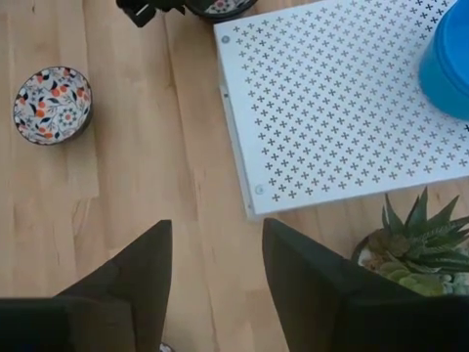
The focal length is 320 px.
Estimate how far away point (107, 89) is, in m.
0.51
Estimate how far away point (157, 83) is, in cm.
50.0
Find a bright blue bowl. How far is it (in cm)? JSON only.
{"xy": [464, 83], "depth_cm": 26.3}
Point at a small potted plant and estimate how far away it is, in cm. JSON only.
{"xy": [423, 250], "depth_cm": 31.7}
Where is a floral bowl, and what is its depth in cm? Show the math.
Location: (52, 112)
Edge pixels: (14, 105), (91, 105)
Size in pixels = 91 - 14 = 77 px
Actual size ≈ 10.9 cm
Distance = focal length * actual size / size in pixels = 320 * 10.9 / 77 = 45.3 cm
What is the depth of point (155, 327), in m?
0.08
